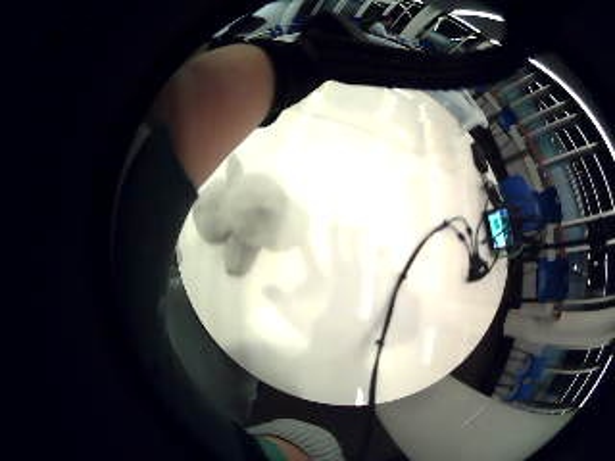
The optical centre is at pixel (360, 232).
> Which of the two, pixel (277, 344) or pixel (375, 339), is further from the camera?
Probably pixel (375, 339).
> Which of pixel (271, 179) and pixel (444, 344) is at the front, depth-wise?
Going with pixel (271, 179).
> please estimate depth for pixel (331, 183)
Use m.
Depth: 0.250m.
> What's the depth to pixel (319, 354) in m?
Its depth is about 0.196m.
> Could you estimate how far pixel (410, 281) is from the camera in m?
The camera is 0.270m from pixel (410, 281).
